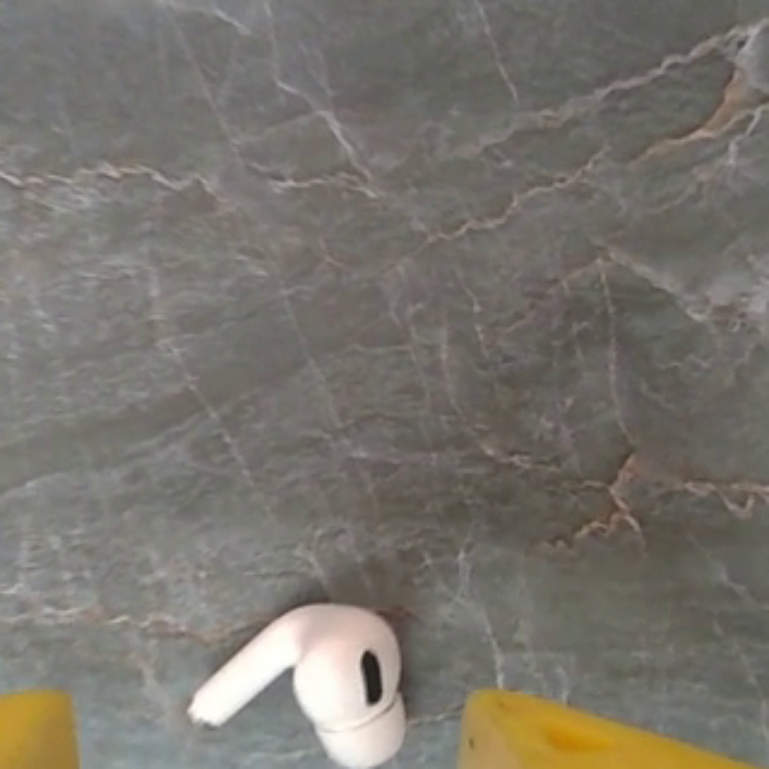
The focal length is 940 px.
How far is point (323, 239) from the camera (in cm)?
13.7
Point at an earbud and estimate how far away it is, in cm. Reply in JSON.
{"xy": [337, 650], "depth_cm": 12.4}
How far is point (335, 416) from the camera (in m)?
0.137
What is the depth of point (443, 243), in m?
0.132
